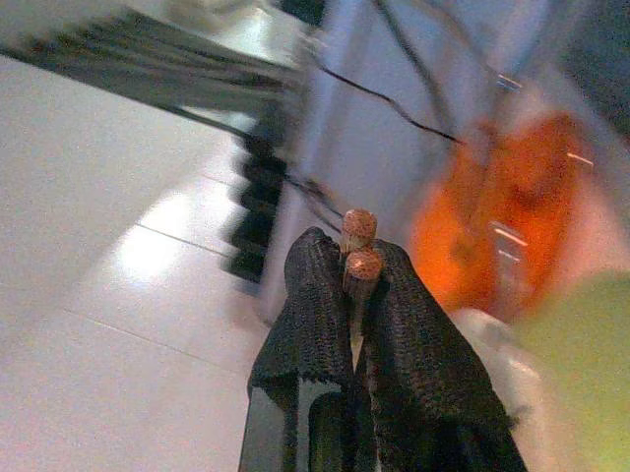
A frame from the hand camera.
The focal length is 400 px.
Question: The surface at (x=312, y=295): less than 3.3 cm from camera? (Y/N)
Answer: N.

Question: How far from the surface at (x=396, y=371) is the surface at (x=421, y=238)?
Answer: Approx. 38.9 cm.

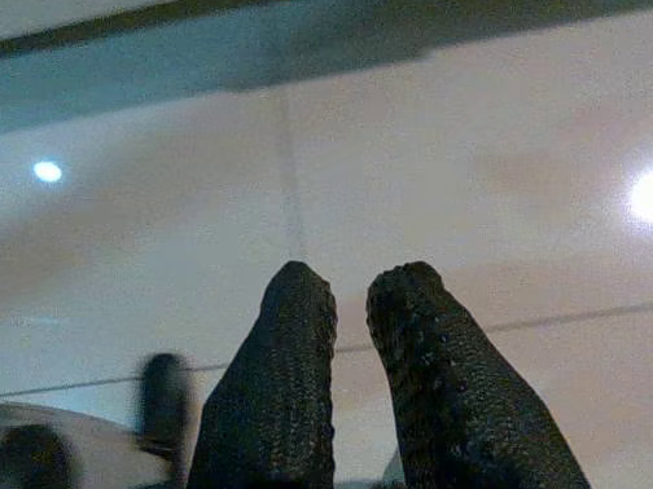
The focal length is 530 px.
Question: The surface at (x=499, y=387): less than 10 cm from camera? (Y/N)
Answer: Y.

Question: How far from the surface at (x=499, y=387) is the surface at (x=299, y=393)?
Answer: Approx. 2.5 cm.

